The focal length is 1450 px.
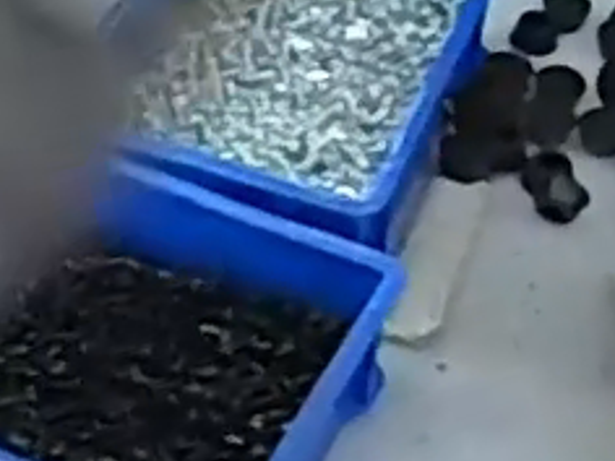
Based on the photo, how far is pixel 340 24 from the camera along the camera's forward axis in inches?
26.19

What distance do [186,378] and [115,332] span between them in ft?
0.120

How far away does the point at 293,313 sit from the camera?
1.828ft

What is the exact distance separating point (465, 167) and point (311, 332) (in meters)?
0.140

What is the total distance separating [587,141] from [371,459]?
0.202m

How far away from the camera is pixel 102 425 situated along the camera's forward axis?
51.5 cm

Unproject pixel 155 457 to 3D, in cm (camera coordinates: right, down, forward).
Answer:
(-5.3, 7.9, 50.4)

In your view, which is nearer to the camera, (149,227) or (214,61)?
(149,227)

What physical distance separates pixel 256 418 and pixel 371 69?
0.201m

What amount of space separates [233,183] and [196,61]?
0.102 meters

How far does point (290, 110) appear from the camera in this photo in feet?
2.026

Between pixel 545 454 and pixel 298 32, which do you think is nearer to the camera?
pixel 545 454

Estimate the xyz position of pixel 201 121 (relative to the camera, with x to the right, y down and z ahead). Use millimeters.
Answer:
(-44, -45, 612)

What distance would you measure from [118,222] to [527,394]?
0.171 meters

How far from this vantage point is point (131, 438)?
0.510m

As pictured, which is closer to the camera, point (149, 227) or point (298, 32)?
point (149, 227)

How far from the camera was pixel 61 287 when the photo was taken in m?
0.561

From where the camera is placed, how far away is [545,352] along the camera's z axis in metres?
0.573

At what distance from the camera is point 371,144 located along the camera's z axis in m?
0.583

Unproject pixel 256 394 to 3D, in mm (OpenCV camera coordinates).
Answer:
(-18, 59, 520)

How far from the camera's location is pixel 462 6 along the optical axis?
0.647 metres
